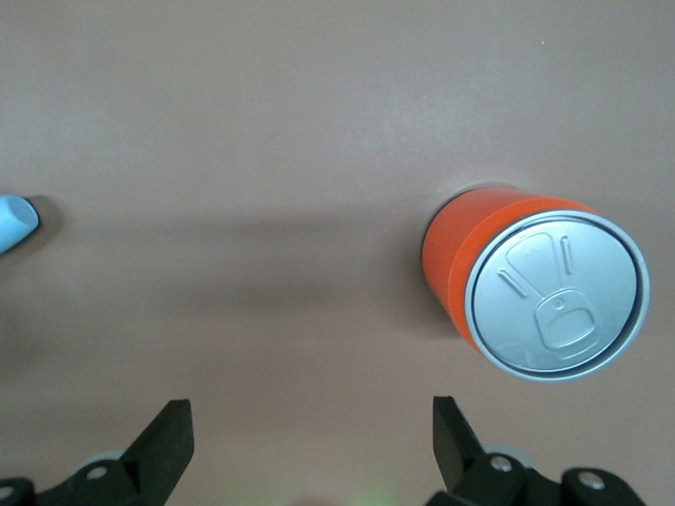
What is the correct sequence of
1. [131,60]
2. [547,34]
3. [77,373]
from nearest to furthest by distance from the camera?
[547,34]
[131,60]
[77,373]

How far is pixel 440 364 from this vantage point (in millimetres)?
608

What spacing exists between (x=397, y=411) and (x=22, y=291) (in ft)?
1.975

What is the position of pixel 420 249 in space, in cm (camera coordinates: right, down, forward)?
(11.2, -0.8, 57.2)

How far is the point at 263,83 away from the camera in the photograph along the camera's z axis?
1.753 feet

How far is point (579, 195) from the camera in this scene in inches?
21.37

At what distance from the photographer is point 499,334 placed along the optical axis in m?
0.382

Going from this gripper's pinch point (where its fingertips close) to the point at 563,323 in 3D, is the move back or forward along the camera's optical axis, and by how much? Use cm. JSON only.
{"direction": "forward", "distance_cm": 21.2}

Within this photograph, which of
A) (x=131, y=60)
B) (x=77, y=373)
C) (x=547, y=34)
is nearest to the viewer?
(x=547, y=34)

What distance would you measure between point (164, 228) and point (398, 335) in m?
0.374

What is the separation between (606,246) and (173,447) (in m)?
0.375

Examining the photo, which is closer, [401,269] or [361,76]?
[361,76]

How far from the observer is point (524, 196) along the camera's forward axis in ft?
1.349

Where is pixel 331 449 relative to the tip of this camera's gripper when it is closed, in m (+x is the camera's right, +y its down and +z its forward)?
(-0.003, 0.252, 0.486)

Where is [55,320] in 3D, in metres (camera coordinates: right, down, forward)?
(-0.441, 0.103, 0.625)

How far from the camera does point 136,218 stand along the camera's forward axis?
0.583m

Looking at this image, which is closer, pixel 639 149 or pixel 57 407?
pixel 639 149

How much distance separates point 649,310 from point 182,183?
68.0 cm

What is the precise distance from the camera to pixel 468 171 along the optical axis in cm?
54.5

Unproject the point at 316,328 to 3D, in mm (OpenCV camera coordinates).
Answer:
(-34, 109, 606)

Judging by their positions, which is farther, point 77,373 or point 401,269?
point 77,373

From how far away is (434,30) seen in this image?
509 millimetres

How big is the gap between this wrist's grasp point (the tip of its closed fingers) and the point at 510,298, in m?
0.270

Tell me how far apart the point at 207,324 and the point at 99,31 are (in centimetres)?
42.3

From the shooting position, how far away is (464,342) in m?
0.598

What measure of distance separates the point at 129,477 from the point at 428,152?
0.508 m

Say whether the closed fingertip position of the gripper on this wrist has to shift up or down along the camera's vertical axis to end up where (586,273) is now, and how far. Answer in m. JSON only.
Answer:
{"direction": "up", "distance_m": 0.043}
